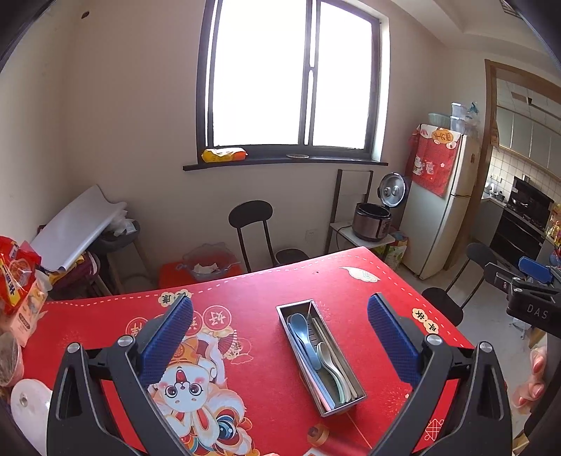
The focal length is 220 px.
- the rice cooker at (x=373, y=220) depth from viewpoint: 1354 mm.
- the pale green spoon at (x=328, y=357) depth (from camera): 407 mm.
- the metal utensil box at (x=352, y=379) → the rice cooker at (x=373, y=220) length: 1186 mm.
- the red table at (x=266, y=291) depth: 600 mm.
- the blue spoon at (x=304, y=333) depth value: 455 mm.
